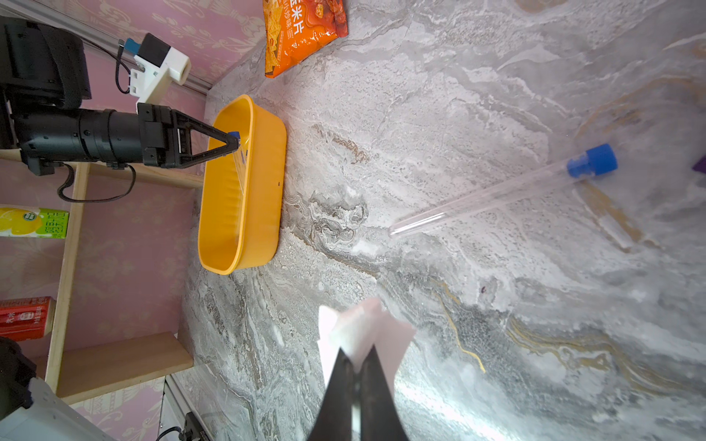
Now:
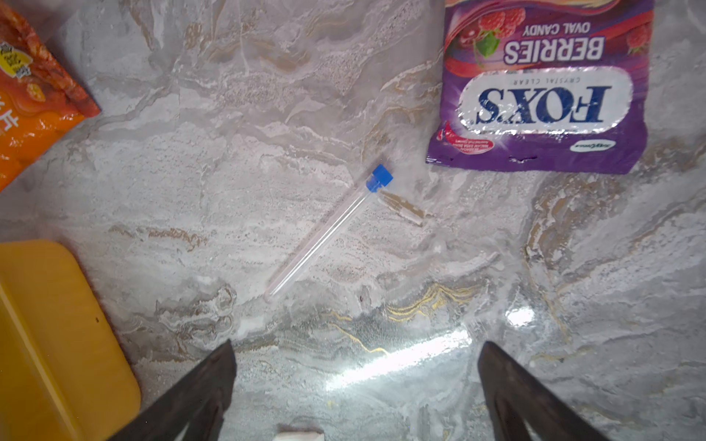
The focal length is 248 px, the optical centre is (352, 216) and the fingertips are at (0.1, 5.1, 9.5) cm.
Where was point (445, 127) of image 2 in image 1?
out of view
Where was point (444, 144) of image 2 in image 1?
out of view
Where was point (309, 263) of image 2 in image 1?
[445, 222]
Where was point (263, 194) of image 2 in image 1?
[435, 136]
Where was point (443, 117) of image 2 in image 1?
out of view
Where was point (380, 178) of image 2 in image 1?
[595, 160]
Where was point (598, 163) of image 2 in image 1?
out of view
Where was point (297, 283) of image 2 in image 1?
[423, 235]
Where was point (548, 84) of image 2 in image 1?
out of view
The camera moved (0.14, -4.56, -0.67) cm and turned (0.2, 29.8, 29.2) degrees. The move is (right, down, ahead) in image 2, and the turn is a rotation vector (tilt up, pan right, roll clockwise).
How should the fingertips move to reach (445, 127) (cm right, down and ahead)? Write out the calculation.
In image 1: out of view, so can't triangulate
Estimated depth ≈ 17.1 cm
Right of the camera ≈ 6.4 cm
Down from the camera ≈ -5.7 cm
Offset = (right, down, depth) − fingertips = (6.4, -5.7, 17.1) − (0.1, 5.1, 9.5) = (6.3, -10.8, 7.6) cm
If I closed now, would that point be between the fingertips? no
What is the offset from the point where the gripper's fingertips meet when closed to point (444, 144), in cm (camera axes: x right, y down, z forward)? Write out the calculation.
In image 1: out of view, so can't triangulate
Estimated depth ≈ 18.0 cm
Right of the camera ≈ 6.6 cm
Down from the camera ≈ -4.9 cm
Offset = (right, down, depth) − fingertips = (6.6, -4.9, 18.0) − (0.1, 5.1, 9.5) = (6.5, -10.0, 8.5) cm
If I closed now, would that point be between the fingertips? no
